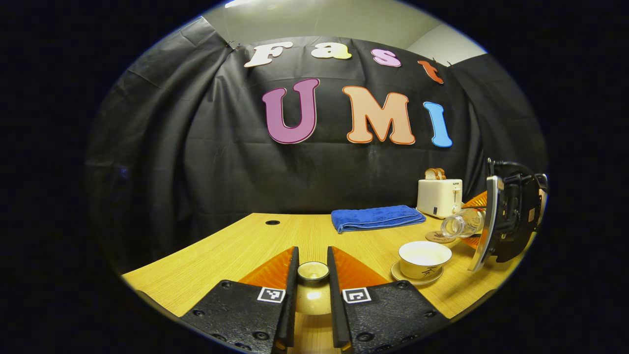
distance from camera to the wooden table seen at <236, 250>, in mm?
approx. 290 millimeters

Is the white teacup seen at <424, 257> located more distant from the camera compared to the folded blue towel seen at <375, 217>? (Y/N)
N

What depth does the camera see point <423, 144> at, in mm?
approx. 614 millimeters

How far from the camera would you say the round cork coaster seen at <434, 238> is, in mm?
approx. 293 millimeters

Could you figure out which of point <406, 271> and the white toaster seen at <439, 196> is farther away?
the white toaster seen at <439, 196>

